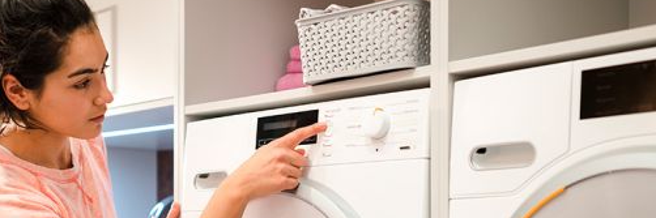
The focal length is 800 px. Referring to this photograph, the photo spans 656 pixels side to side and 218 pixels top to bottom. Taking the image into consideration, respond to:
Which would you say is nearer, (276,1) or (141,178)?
(276,1)

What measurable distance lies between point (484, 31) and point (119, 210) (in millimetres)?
1879

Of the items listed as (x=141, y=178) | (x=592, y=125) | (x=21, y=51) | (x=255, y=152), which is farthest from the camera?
(x=141, y=178)

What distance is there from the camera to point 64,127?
51.2 inches

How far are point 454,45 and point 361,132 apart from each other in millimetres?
211

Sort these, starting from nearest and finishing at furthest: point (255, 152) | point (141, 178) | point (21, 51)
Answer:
1. point (21, 51)
2. point (255, 152)
3. point (141, 178)

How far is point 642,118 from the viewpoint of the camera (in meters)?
0.99

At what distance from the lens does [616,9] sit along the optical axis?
165 cm

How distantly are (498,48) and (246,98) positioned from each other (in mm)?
497

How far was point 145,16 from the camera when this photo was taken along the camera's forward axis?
1.93 m

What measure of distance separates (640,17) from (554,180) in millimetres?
787

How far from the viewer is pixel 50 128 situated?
1328 millimetres

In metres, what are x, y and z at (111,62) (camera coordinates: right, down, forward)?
(-0.55, -0.12, 2.04)

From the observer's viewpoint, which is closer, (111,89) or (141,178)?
(111,89)

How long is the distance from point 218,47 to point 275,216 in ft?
1.42

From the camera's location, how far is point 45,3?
1.25 meters

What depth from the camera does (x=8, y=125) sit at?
139cm

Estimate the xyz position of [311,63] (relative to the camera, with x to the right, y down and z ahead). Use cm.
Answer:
(-3, -8, 141)

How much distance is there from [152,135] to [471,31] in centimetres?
140

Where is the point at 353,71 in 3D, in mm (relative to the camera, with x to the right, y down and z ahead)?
(43, -64, 1339)

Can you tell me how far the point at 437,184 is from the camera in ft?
3.96

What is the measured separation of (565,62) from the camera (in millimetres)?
1109

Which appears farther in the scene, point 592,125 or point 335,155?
point 335,155
